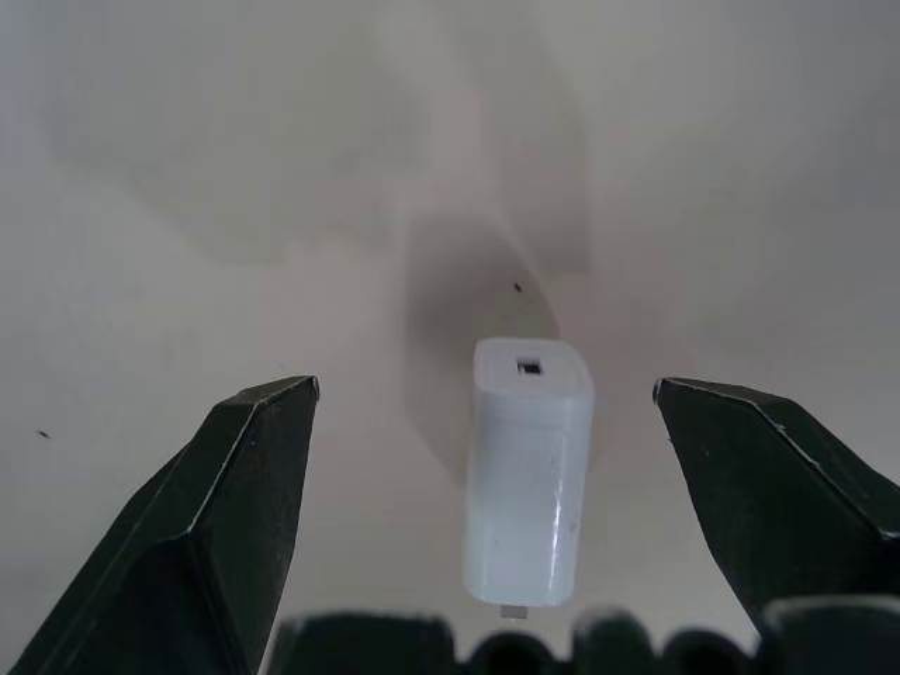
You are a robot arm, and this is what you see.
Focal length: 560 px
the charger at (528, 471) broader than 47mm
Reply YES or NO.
NO
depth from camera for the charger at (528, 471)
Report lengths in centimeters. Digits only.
10.8
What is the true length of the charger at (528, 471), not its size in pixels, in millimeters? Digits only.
58
